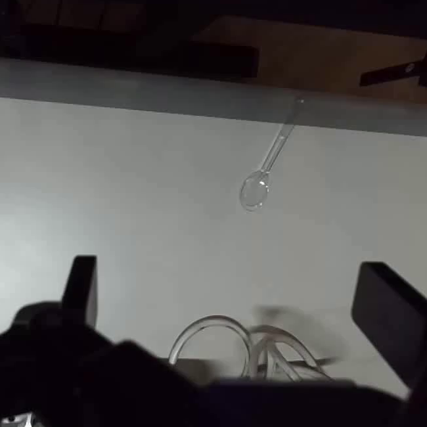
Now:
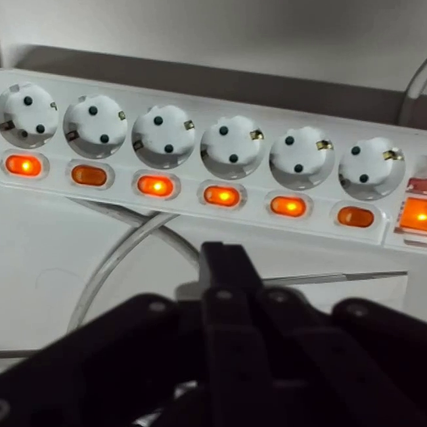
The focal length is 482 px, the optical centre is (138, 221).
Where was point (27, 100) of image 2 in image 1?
out of view
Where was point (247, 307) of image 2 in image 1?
on the gripper
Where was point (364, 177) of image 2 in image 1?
hidden
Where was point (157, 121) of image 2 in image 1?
hidden
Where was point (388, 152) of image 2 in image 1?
hidden
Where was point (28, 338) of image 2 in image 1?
out of view
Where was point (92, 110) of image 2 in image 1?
out of view
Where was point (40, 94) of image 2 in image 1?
out of view
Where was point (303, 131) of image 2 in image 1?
hidden
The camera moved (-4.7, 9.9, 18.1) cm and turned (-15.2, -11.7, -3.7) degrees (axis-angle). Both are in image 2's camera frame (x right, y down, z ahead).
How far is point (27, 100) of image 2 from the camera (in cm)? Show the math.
In image 1: out of view, so can't triangulate
Depth by eye: about 30.5 cm
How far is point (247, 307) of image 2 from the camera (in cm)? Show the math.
In image 1: it moves with the camera, so can't triangulate
Depth by eye: about 12.3 cm
